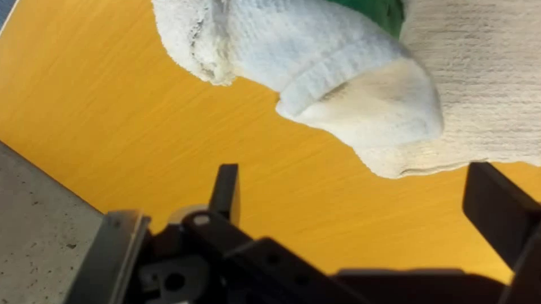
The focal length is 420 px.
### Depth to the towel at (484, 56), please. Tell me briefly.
About 25.6 cm.

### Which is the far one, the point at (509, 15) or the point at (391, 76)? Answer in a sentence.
The more distant is the point at (509, 15).

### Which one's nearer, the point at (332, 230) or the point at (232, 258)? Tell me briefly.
Going with the point at (232, 258).

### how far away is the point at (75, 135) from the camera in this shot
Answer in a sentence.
Its depth is about 47.4 cm.

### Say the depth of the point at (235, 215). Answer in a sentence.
It's roughly 13.8 cm from the lens.

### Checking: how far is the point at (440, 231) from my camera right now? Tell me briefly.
Roughly 40.8 cm.

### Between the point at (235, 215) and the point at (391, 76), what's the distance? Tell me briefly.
Just about 10.8 cm.

